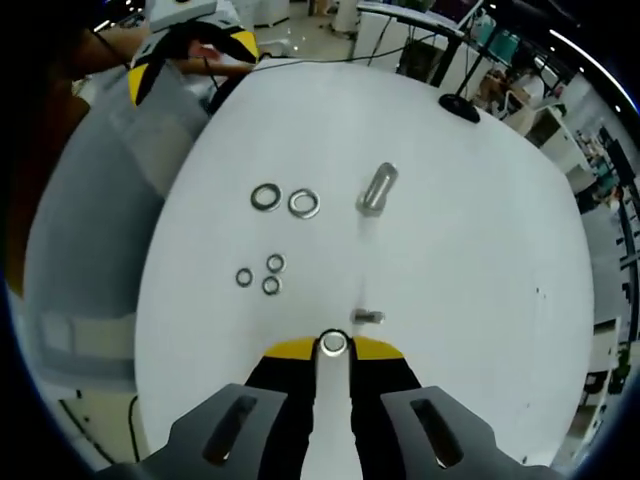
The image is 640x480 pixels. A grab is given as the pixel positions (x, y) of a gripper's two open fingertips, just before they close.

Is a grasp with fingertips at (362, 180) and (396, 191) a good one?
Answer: Yes

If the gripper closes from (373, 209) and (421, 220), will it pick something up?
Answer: No

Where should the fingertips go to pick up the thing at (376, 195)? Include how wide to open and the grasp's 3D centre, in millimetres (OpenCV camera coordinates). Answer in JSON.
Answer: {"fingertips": [[354, 184], [402, 195]], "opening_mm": 50, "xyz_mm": [51, -54, 197]}

